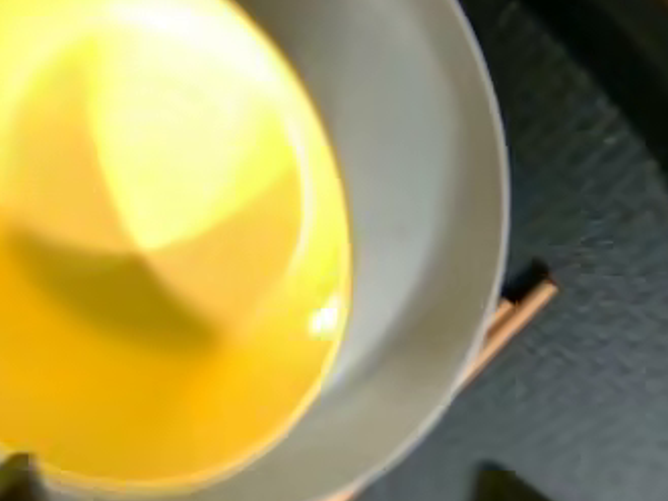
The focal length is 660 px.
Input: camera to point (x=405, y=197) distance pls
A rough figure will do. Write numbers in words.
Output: One hundred seventy-three millimetres
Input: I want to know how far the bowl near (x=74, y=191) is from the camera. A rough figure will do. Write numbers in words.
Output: One hundred seventy-nine millimetres
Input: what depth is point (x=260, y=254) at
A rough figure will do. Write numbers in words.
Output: One hundred seventy-nine millimetres
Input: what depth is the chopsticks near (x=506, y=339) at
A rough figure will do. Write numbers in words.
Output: One hundred eighty-five millimetres
